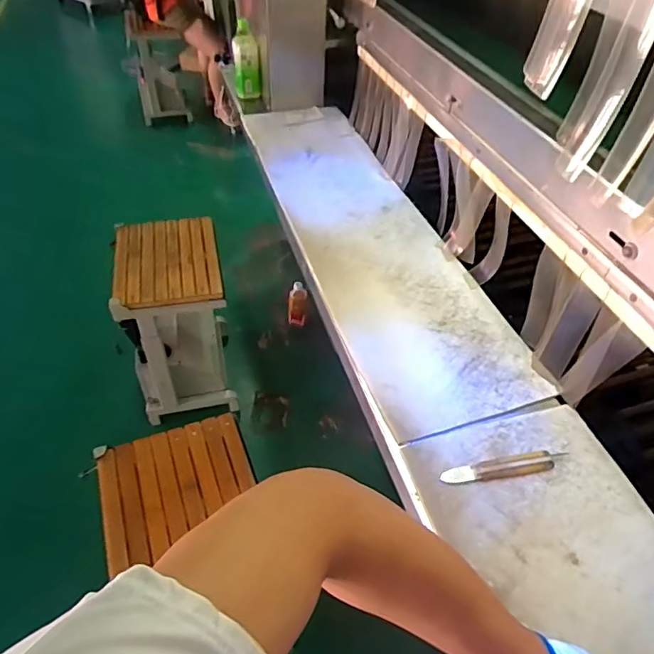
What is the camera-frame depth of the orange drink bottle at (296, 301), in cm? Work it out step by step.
Edges: (299, 281), (296, 326)
Actual size across the view ≈ 17.4 cm
Apparent size = sqrt((299 - 296)^2 + (326 - 281)^2) = 45 px
Focal length ≈ 510 px
Depth = focal length * actual size / apparent size = 510 * 17.4 / 45 = 197.2 cm
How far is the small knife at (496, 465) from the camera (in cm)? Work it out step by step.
Edges: (440, 475), (565, 455)
Actual size across the view ≈ 18.2 cm
Apparent size = sqrt((565 - 440)^2 + (475 - 455)^2) = 127 px
Depth = focal length * actual size / apparent size = 510 * 18.2 / 127 = 73.1 cm
